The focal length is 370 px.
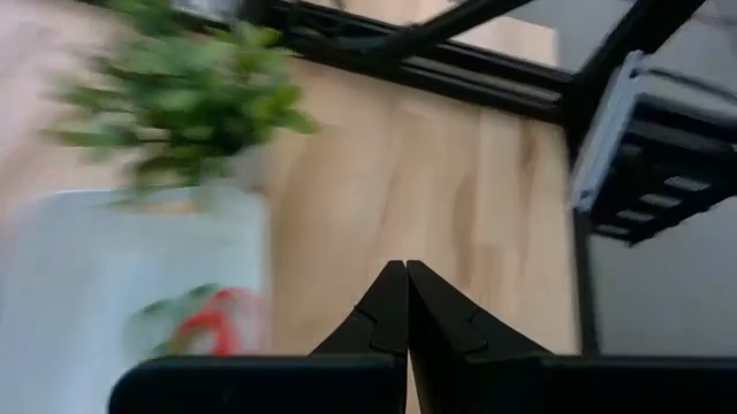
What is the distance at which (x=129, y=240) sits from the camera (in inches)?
9.92

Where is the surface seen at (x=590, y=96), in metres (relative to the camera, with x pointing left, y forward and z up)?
(-0.223, 0.378, 0.118)

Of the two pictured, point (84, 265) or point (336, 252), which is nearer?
point (84, 265)

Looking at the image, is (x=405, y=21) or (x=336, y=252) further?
(x=405, y=21)

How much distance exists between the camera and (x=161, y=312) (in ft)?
0.854

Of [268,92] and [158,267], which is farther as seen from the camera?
[158,267]

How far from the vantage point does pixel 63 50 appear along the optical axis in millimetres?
376

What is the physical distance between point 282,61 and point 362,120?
0.156m

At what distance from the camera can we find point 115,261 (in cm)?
25.8

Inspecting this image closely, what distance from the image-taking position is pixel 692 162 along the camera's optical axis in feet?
1.415

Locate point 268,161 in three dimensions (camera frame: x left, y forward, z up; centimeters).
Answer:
(9.7, 35.0, 4.7)

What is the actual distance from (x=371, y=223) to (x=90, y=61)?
332 millimetres

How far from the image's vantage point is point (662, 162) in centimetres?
43.7

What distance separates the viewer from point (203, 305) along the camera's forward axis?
266 millimetres

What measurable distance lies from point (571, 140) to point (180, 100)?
15.36 inches

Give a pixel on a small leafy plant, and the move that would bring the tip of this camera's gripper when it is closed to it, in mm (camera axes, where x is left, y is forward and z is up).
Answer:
[197, 104], offset (108, 99, 79)

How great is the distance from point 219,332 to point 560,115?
0.406 meters

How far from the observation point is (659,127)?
430 mm
